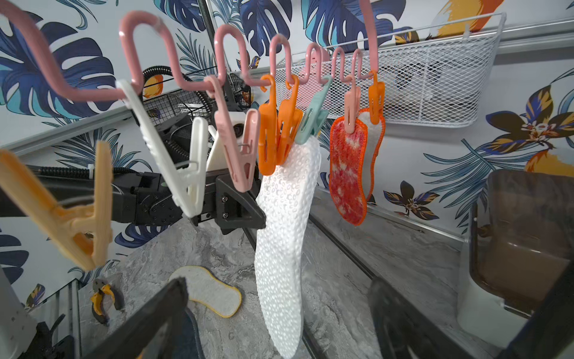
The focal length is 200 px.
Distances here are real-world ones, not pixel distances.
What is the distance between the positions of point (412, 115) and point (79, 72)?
0.796 meters

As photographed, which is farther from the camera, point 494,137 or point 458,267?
point 458,267

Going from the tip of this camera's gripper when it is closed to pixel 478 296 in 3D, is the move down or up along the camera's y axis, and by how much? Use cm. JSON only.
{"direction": "down", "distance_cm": 10.9}

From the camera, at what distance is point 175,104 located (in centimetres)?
69.0

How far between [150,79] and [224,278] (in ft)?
2.015

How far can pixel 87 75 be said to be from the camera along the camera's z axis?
1.787 feet

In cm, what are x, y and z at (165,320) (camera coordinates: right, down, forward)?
(-4.3, 5.2, 7.7)

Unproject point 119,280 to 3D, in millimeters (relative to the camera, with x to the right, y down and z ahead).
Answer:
(-473, 290, 596)

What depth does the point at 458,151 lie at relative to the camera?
1.399ft

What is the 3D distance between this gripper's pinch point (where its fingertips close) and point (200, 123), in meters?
0.122

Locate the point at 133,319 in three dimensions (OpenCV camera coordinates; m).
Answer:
(-0.048, 0.045, 0.067)

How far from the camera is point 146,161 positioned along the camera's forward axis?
70.0 cm

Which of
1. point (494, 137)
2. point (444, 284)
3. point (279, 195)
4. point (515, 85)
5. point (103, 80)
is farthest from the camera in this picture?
point (103, 80)

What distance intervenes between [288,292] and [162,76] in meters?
0.733

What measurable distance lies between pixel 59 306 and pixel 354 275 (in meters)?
0.808

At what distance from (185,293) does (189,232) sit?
2.224 feet

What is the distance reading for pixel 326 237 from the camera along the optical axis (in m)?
0.564

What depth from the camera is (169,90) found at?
686mm

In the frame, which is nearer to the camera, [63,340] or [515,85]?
[515,85]

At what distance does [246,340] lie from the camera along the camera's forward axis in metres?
0.404

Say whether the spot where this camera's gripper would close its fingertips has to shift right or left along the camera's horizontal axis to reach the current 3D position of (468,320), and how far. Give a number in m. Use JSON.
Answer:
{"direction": "right", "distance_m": 0.308}

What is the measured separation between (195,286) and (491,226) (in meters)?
0.600

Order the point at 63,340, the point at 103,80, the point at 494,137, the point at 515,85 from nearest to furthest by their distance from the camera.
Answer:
the point at 515,85, the point at 494,137, the point at 63,340, the point at 103,80

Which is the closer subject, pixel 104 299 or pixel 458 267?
pixel 458 267

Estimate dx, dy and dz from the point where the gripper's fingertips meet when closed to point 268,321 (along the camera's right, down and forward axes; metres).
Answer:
(-0.013, 0.120, 0.156)

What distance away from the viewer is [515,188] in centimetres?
29.7

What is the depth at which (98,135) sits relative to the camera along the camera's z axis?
0.591m
